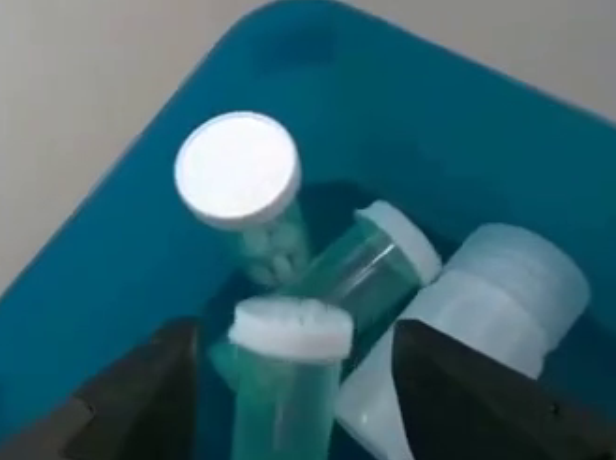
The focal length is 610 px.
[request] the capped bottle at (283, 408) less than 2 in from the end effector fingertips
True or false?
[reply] true
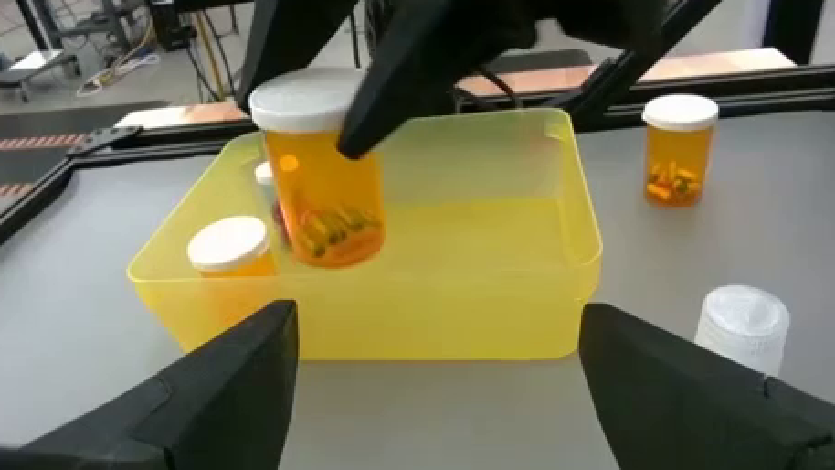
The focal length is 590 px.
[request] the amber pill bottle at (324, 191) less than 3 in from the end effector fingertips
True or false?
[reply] false
